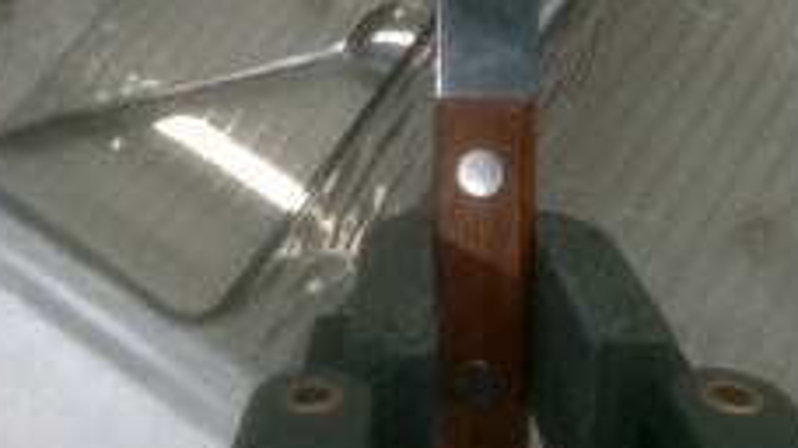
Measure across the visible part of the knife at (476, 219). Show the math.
Physical size ≈ 1.1 cm
Endpoints: (431, 219), (533, 221)
Apparent size = √((533 - 431)² + (221 - 219)²) = 102 px
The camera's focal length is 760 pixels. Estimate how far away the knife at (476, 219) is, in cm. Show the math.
Distance from the camera = focal length · physical size / apparent size = 760 · 1.1 / 102 = 8.2 cm
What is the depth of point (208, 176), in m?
0.270
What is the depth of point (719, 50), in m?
0.277
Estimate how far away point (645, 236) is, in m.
0.250
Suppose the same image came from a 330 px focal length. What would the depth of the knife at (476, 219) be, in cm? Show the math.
Distance from the camera = focal length · physical size / apparent size = 330 · 1.1 / 102 = 3.6 cm
